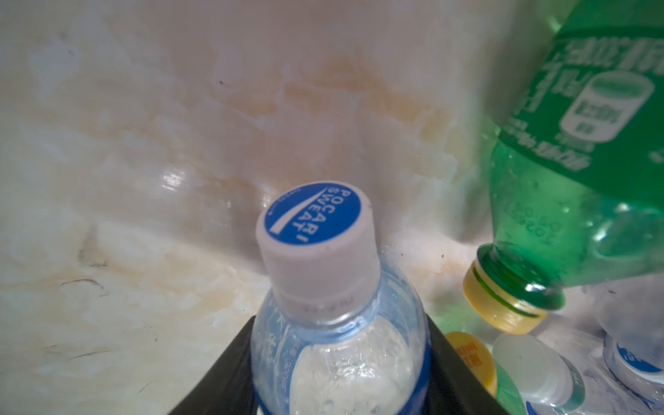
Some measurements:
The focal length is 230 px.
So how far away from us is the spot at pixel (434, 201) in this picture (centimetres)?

10.8 centimetres

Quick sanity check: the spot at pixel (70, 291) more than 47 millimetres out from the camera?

yes

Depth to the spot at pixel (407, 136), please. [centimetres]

8.9 centimetres

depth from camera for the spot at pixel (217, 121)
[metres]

0.074 metres

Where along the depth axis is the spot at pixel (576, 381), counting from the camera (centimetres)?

16.7 centimetres

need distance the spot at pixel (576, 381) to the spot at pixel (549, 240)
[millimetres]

179 millimetres

